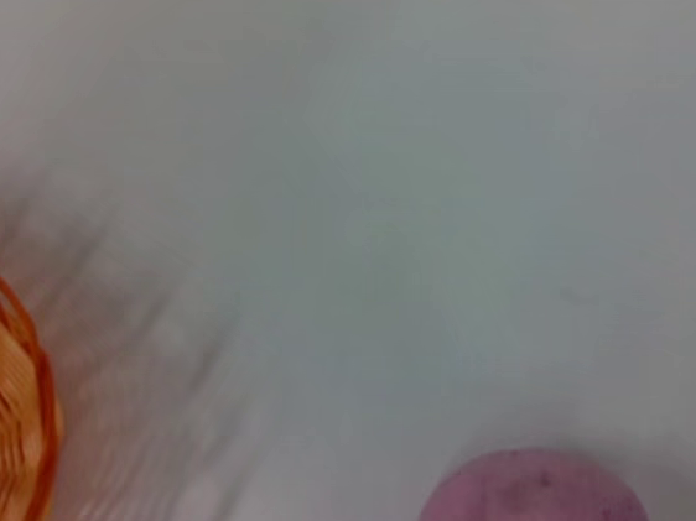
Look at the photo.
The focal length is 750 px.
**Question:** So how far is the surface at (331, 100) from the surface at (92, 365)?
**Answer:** approx 0.121 metres

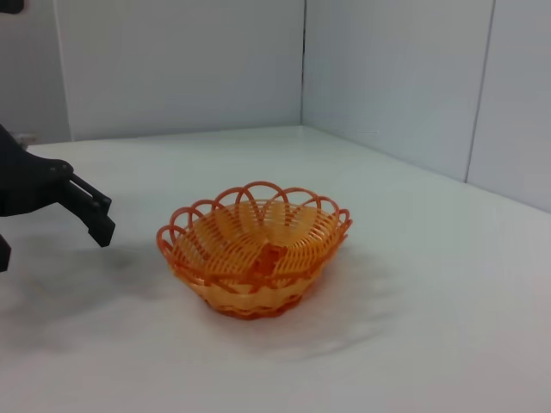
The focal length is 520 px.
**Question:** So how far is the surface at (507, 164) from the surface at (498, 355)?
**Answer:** approx 0.326 metres

